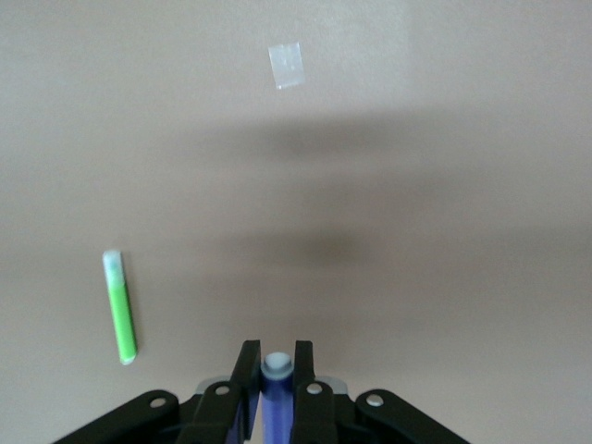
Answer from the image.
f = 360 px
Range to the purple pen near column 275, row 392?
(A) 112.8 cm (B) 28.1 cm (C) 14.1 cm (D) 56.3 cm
(C)

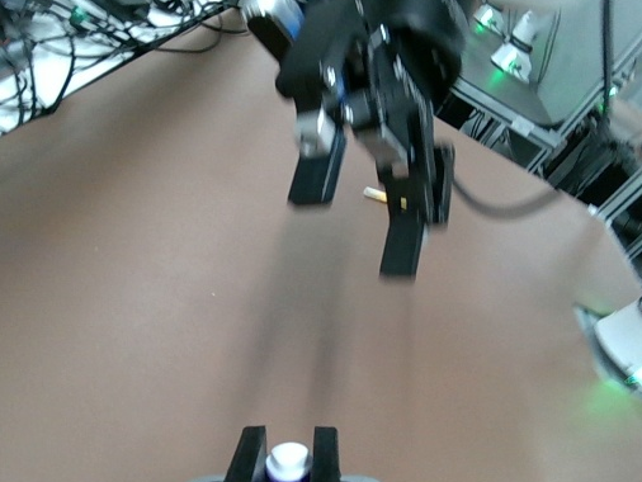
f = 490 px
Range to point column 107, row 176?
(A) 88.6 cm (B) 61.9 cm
(B)

